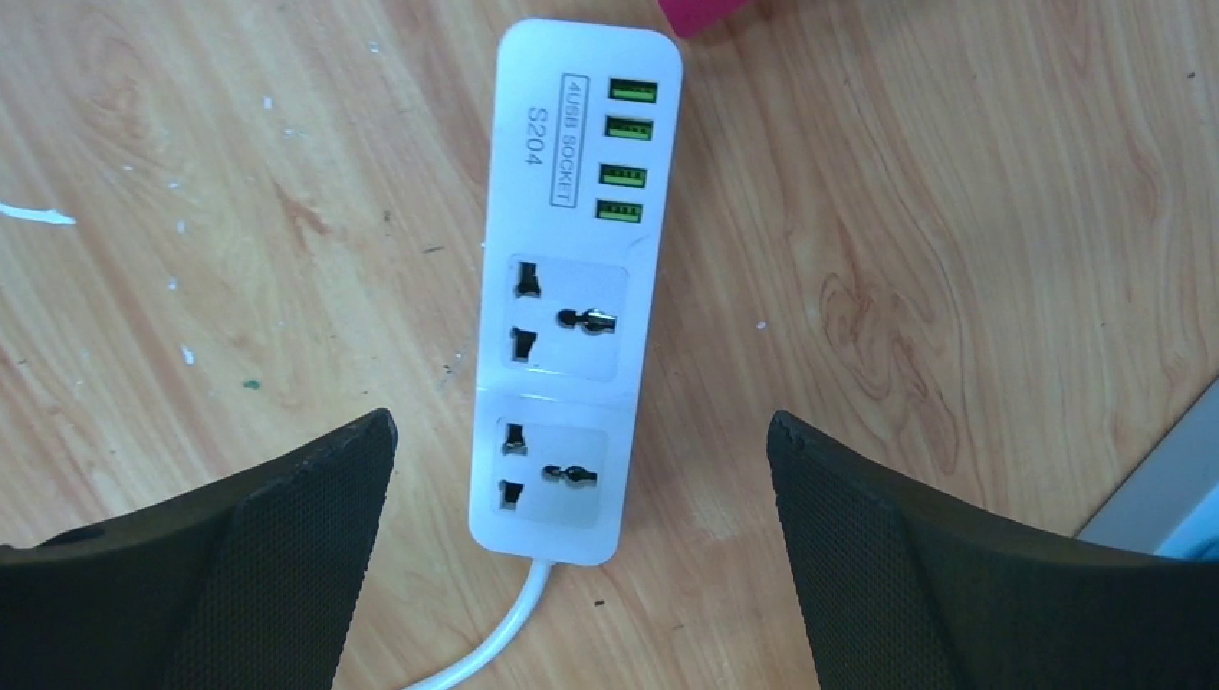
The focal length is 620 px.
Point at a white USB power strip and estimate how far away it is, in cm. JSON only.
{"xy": [590, 75], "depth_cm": 16.0}
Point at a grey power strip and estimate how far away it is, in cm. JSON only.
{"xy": [1157, 518], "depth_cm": 19.0}
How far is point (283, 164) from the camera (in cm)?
20.3
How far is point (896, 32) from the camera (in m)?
0.178
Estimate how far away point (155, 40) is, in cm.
19.6
